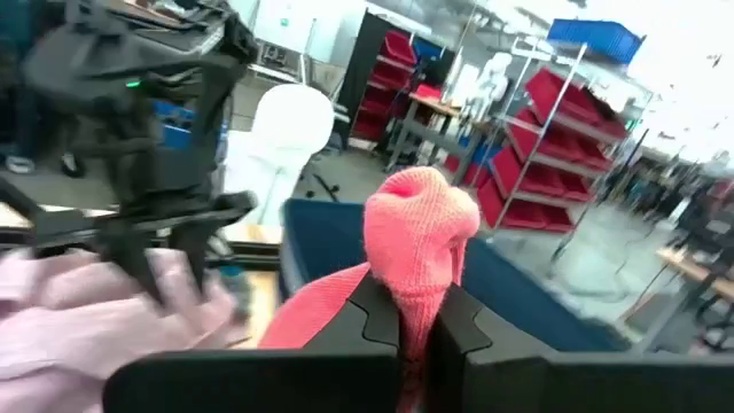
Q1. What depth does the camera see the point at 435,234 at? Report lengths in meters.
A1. 0.081 m

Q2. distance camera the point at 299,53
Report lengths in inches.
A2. 175.3 in

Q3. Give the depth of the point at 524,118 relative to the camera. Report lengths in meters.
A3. 2.927 m

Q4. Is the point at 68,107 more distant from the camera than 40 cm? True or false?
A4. false

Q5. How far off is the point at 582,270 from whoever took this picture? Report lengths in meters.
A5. 3.530 m

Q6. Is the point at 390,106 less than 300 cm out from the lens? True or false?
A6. false

